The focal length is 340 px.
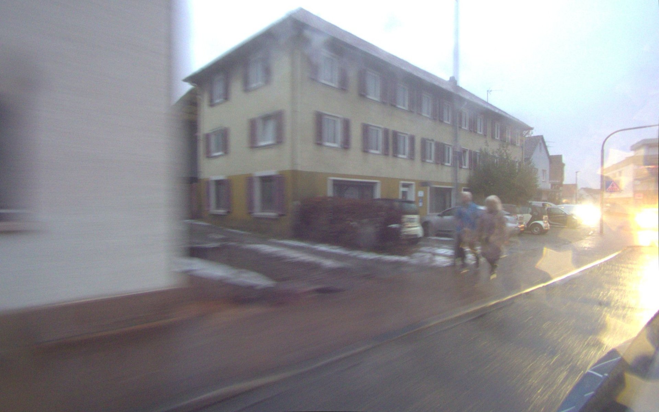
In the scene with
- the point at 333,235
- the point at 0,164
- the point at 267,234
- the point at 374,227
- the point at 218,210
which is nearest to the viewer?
the point at 0,164

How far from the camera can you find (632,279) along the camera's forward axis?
7300mm

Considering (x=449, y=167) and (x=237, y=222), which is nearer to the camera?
(x=237, y=222)

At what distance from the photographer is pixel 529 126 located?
29.1m

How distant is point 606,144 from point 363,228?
65.7 ft

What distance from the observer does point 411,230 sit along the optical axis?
1117 centimetres

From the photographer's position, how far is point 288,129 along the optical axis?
1250cm

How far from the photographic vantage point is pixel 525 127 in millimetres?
29106

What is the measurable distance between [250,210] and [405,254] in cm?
759

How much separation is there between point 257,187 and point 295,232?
2.79 meters

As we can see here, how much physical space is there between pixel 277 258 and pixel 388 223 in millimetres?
3176

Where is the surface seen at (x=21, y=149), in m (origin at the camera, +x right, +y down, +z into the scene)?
(-2.96, -0.49, 3.32)

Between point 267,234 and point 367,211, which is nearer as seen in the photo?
point 367,211

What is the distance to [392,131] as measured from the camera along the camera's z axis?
54.1 feet

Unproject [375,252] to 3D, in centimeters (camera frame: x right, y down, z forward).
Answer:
(137, 133, 928)

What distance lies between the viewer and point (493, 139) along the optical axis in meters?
24.6

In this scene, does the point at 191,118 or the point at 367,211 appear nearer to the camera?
the point at 191,118

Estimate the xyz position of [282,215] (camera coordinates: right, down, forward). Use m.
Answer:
(-1.59, 0.47, 12.78)

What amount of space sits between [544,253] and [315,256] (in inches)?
282

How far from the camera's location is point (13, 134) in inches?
133

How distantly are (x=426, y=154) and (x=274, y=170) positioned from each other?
9.26 meters

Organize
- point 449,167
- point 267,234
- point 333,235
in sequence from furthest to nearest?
1. point 449,167
2. point 267,234
3. point 333,235

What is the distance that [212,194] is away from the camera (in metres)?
16.9
